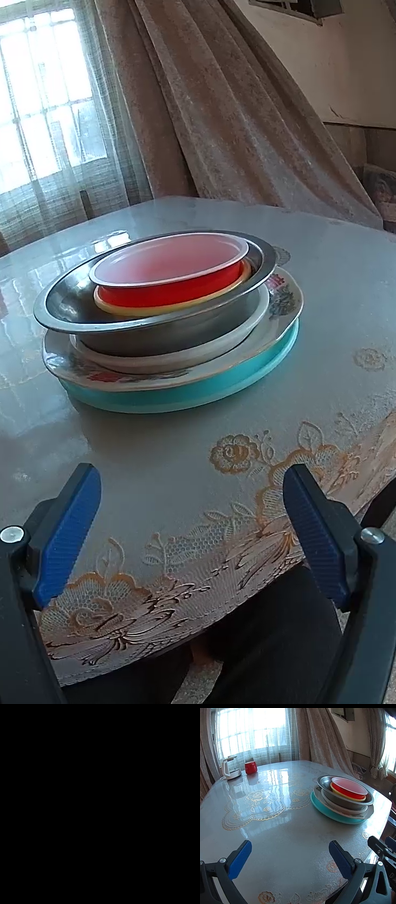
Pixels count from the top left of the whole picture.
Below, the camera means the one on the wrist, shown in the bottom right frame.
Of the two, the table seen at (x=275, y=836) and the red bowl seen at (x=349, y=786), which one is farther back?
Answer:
the red bowl
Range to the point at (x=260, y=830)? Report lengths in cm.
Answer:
19.0 cm
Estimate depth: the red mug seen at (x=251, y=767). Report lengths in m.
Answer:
0.538 m
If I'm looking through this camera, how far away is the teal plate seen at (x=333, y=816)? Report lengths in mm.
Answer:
215 mm
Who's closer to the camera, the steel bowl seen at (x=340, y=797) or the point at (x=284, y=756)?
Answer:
the steel bowl seen at (x=340, y=797)
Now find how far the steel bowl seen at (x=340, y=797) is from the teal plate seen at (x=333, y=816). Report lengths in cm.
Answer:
5.2 cm
